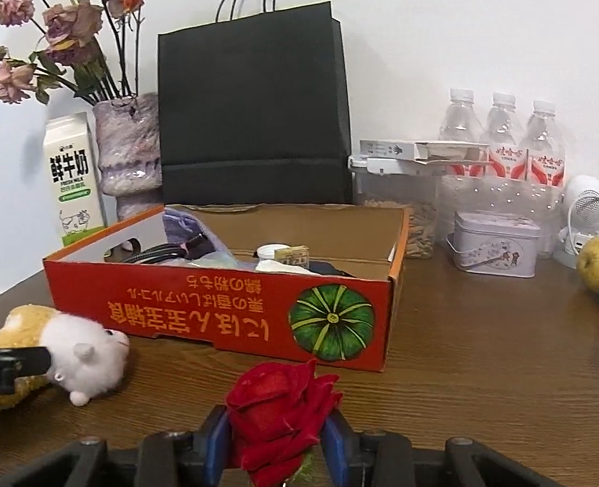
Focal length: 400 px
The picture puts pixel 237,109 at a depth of 0.489m.
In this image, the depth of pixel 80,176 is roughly 0.527m.
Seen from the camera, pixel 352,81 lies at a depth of 0.549m.
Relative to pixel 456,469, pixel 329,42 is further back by 0.355m.
